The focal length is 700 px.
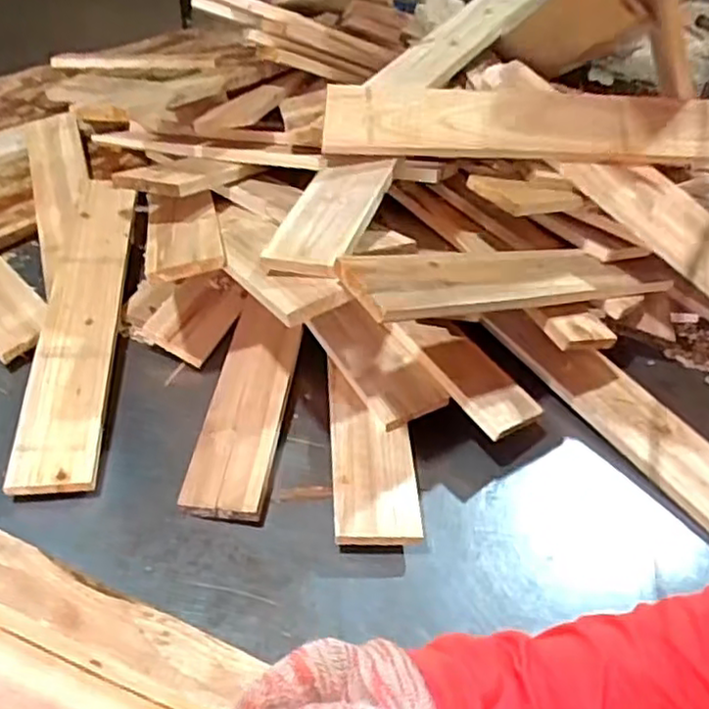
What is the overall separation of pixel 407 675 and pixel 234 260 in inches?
18.84

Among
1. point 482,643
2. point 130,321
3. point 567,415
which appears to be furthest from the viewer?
point 130,321

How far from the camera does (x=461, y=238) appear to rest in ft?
2.755

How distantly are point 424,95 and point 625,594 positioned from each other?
549mm

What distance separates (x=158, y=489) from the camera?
691 mm

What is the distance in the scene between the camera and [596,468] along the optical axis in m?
0.742

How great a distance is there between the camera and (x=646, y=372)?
850 millimetres

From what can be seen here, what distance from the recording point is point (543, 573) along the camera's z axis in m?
0.654

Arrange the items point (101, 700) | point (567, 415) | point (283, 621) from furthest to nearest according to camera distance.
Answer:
point (567, 415), point (283, 621), point (101, 700)

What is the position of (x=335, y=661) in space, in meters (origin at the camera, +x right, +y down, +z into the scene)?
(-0.009, 0.142, 0.323)

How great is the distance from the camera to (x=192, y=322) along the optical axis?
2.710 feet

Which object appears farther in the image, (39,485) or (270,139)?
(270,139)

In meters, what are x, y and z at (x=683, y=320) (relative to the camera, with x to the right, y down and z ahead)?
(0.434, -0.045, 0.923)

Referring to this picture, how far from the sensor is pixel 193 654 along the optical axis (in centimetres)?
55.4

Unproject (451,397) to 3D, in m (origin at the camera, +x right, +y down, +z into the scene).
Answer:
(0.102, 0.045, 0.732)

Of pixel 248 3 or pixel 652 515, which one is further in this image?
pixel 248 3

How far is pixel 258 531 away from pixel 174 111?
0.563 meters

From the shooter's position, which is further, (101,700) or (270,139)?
(270,139)

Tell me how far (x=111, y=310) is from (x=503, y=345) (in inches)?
18.10

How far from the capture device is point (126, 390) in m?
0.778

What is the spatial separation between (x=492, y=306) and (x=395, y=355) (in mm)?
150

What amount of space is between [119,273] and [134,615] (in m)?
0.451

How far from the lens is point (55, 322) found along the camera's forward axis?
0.783 m
